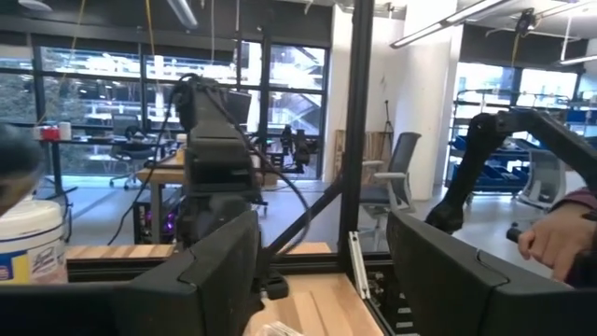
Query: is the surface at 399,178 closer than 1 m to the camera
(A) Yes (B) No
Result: B
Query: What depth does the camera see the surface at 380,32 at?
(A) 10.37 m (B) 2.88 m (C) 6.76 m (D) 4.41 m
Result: D
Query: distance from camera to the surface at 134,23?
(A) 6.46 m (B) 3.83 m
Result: B
